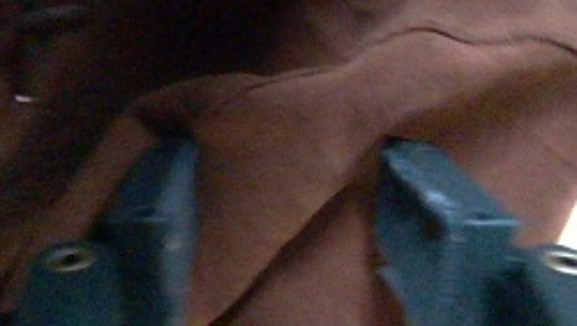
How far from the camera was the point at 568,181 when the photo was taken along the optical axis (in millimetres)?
122

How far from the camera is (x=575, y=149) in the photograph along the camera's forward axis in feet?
0.396

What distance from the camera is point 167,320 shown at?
0.265 feet

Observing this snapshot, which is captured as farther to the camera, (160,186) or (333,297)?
(333,297)

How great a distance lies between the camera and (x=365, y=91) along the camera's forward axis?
10.4 cm

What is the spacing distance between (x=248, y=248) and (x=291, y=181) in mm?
18

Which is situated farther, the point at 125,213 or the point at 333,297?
the point at 333,297

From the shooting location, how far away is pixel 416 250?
0.091m

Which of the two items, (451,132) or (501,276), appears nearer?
(501,276)

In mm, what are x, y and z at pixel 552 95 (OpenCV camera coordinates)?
(56, -14, 113)

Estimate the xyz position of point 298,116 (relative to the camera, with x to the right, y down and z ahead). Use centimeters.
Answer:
(0.2, -1.0, 10.4)

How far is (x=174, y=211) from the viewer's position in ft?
0.275

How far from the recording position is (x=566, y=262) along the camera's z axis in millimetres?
78

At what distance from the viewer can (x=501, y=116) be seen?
0.380ft

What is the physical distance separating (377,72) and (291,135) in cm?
2.2

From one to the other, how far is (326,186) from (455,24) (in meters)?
0.044

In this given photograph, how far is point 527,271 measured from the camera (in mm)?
77

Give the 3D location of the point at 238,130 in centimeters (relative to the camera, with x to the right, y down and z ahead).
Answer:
(-1.1, -0.7, 10.6)

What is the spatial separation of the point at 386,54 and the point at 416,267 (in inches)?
1.71

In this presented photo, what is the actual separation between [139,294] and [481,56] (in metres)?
0.078
